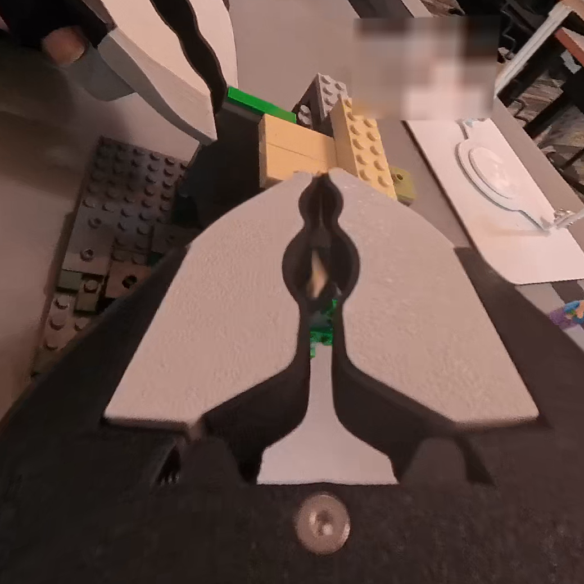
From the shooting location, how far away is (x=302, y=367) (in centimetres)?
7.6

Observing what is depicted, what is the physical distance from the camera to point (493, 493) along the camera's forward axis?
0.185 feet

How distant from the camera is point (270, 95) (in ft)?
1.031

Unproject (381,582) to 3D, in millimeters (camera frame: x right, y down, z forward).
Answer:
(9, 28, 51)

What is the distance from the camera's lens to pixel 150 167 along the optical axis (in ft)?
0.752

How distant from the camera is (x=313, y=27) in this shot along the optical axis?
1.308ft

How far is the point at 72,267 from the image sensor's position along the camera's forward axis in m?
0.190

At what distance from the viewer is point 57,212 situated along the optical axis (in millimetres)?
201

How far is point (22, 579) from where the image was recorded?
5.4cm

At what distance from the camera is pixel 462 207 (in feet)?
1.172

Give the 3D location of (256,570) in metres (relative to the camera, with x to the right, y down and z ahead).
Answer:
(-0.003, 0.027, 0.053)
